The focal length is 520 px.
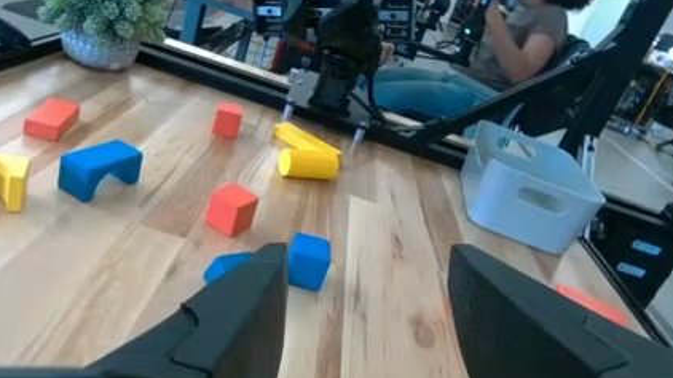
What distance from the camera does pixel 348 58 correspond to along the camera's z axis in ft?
2.382

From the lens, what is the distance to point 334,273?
0.431m

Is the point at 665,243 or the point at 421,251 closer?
the point at 421,251

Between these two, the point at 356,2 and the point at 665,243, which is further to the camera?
the point at 665,243

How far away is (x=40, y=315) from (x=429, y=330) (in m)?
0.270

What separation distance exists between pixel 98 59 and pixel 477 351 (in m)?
0.662

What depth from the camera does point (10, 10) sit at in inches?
124.90

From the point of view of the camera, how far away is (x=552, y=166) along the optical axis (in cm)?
71.1

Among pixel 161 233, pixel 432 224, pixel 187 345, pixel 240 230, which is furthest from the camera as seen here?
pixel 432 224

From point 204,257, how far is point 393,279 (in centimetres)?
16.3

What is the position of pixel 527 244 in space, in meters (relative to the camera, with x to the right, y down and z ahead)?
(0.223, 0.065, 0.608)

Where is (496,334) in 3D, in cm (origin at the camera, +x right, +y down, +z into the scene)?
(2.7, 2.4, 8.6)

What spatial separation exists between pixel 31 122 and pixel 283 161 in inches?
9.65

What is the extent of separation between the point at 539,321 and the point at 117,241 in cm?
35.8

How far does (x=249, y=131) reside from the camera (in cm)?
64.4

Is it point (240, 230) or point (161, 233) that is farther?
point (240, 230)

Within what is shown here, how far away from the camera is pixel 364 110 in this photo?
2.531 ft

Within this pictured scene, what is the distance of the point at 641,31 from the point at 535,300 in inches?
29.55

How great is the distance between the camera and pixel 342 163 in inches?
25.66

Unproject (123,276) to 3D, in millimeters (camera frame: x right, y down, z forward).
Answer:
(-144, 59, 348)

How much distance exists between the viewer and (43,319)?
297mm

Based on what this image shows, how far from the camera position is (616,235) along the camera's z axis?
81.4 centimetres

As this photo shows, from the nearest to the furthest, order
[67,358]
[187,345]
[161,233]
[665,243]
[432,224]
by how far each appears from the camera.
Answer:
[187,345]
[67,358]
[161,233]
[432,224]
[665,243]
